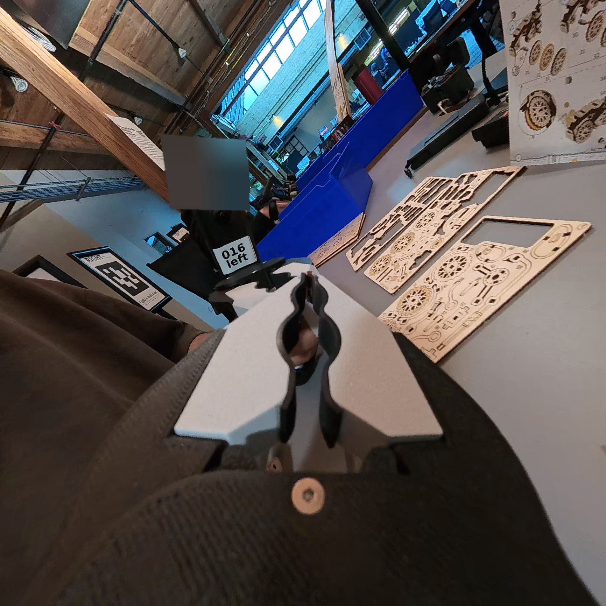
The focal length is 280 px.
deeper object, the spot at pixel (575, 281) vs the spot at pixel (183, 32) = spot at pixel (183, 32)
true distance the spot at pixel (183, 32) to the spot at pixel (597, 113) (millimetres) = 6009
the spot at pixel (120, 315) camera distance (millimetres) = 420
